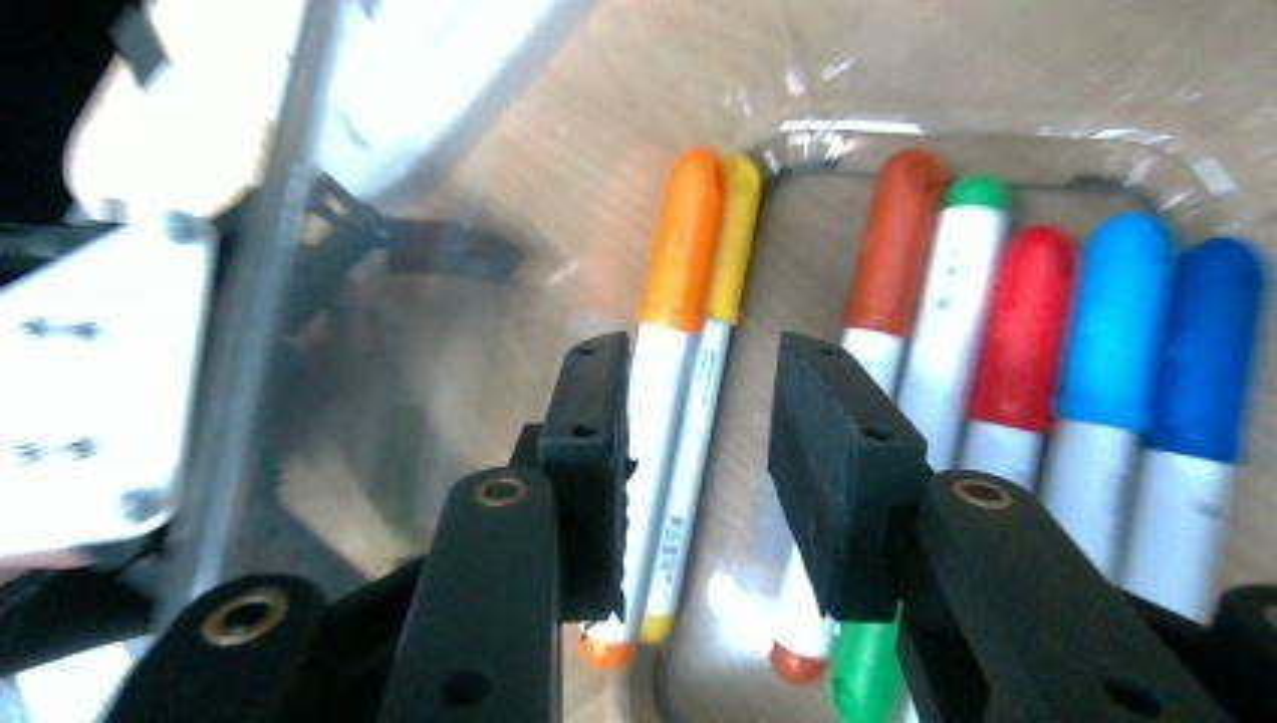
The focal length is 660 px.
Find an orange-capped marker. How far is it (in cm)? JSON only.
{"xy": [685, 242], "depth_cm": 16.7}
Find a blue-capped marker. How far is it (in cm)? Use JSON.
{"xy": [1218, 296], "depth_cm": 13.7}
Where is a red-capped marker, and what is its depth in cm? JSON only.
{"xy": [1022, 344], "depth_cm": 14.7}
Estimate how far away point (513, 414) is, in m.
0.223
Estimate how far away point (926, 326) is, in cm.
15.6
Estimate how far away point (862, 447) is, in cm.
7.5
